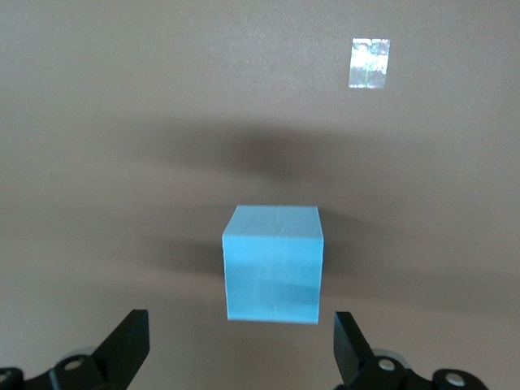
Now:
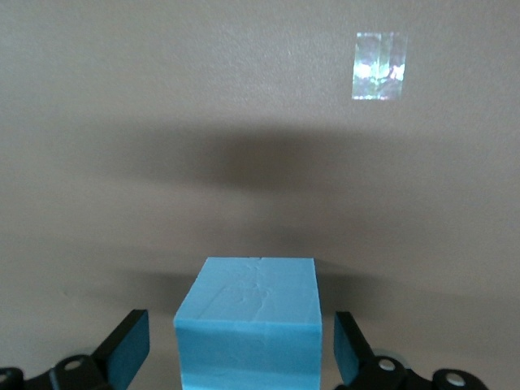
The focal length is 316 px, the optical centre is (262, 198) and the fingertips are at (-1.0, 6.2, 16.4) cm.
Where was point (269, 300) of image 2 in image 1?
[286, 227]
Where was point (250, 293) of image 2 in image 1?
[273, 224]
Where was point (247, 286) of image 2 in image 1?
[270, 220]
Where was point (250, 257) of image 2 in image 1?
[270, 205]
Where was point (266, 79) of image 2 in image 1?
[285, 70]
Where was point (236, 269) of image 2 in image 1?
[260, 212]
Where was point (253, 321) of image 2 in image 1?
[277, 237]
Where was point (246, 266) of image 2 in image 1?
[268, 210]
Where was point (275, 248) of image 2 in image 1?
[288, 202]
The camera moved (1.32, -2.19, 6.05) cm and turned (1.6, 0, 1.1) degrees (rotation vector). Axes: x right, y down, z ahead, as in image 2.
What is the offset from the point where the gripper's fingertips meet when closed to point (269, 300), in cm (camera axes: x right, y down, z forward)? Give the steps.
In image 1: (286, 227)
Lens distortion: small
With the camera's turn undone = (286, 227) rotated by (-1.6, 0, -1.1) degrees = (287, 235)
Parallax in y = 235 - 300 = -65 px
Pixels from centre = 235 - 198 = 37 px
Depth = (focal length * move down - pixels from centre * move ahead) / parallax = (316 * (-2.19) - 37 * 6.05) / (-65) = (-692.04 - 223.85) / (-65) = -915.89 / (-65) = 14.1 cm
Right of the camera = (x - centre x) * depth / focal length = (269 - 262) * 14.1 / 316 = 0.3 cm
Down from the camera = (y - centre y) * depth / focal length = (300 - 198) * 14.1 / 316 = 4.6 cm
From the fingertips = (right, down, depth) - fingertips = (0.3, 4.6, 14.1) - (-1.0, 6.2, 16.4) = (1.3, -1.6, -2.3) cm
Would closing now pinch that exact spot? no
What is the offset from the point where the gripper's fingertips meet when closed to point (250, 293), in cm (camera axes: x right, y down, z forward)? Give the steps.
In image 1: (273, 224)
Lens distortion: small
With the camera's turn undone = (273, 224) rotated by (-1.6, 0, -1.1) degrees = (274, 233)
Parallax in y = 233 - 293 = -60 px
Pixels from centre = 233 - 198 = 35 px
Depth = (focal length * move down - pixels from centre * move ahead) / parallax = (316 * (-2.19) - 35 * 6.05) / (-60) = (-692.04 - 211.75) / (-60) = -903.79 / (-60) = 15.1 cm
Right of the camera = (x - centre x) * depth / focal length = (250 - 262) * 15.1 / 316 = -0.6 cm
Down from the camera = (y - centre y) * depth / focal length = (293 - 198) * 15.1 / 316 = 4.5 cm
From the fingertips = (right, down, depth) - fingertips = (-0.6, 4.5, 15.1) - (-1.0, 6.2, 16.4) = (0.4, -1.7, -1.3) cm
Would closing now pinch that exact spot? maybe
